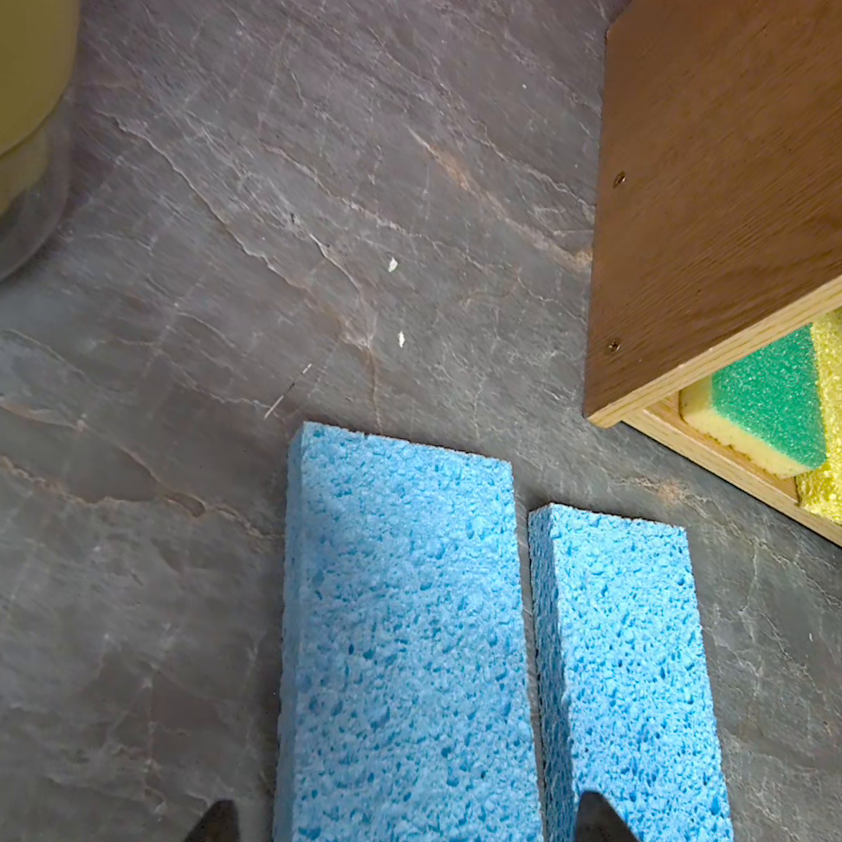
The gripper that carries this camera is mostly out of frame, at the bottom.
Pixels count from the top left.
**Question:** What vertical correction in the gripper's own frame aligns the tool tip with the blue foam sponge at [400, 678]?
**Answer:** Down 2.7 cm.

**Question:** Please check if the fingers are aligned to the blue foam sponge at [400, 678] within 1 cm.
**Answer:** Nope.

